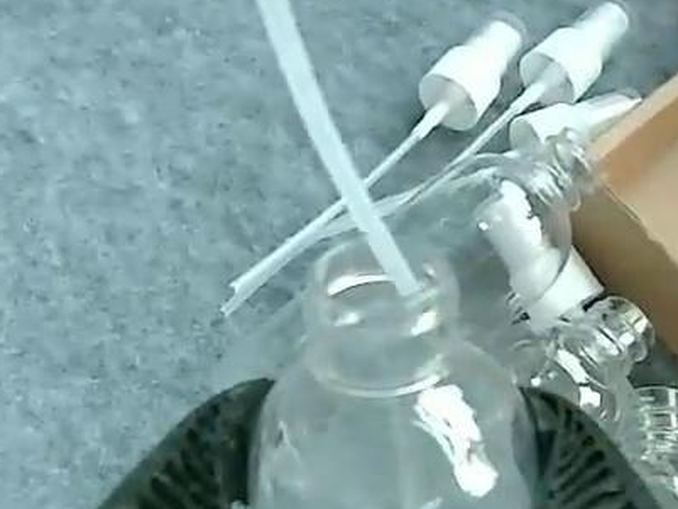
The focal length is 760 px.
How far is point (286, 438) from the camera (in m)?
0.115
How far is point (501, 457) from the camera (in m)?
0.114
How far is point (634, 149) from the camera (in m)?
0.218
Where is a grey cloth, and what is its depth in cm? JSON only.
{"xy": [82, 147], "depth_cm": 24.6}
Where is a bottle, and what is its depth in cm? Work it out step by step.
Location: (393, 452)
Edges: (256, 452), (535, 452)
Span in pixels = 535 - 256 = 279 px
True span ≈ 4.2 cm
Distance = focal length · true span / span in pixels = 760 · 4.2 / 279 = 11.4 cm
